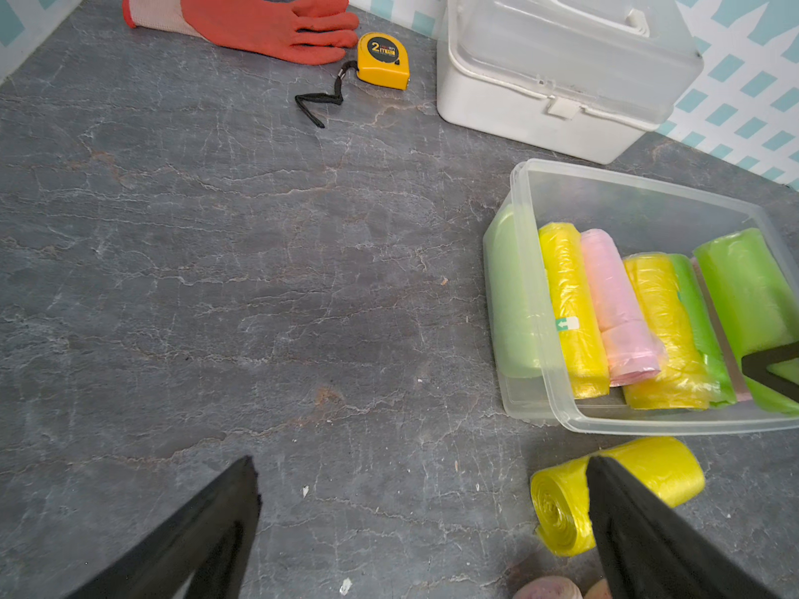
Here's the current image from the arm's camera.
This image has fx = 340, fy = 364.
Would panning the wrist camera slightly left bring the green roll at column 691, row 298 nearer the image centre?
No.
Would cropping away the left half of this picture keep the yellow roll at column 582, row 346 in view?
Yes.
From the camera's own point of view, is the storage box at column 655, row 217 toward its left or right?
Right.
